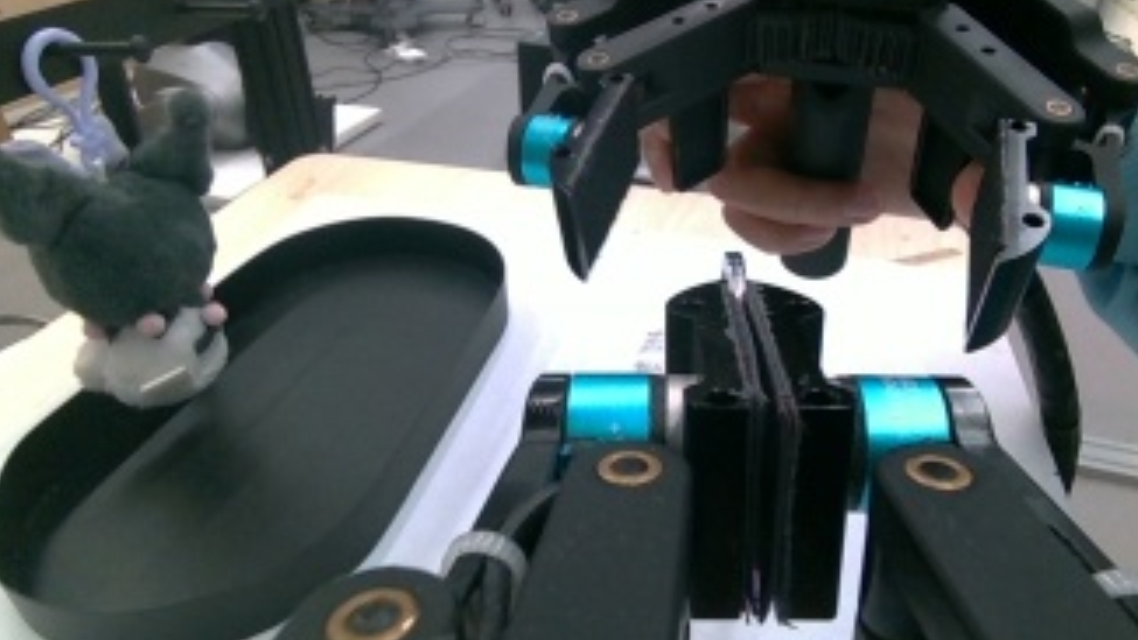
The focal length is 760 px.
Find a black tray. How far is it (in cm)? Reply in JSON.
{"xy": [180, 512], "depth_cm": 32.6}
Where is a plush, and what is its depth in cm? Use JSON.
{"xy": [113, 232], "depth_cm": 28.9}
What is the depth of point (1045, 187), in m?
0.14
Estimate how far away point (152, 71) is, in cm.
208.1
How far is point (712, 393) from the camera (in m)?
0.09
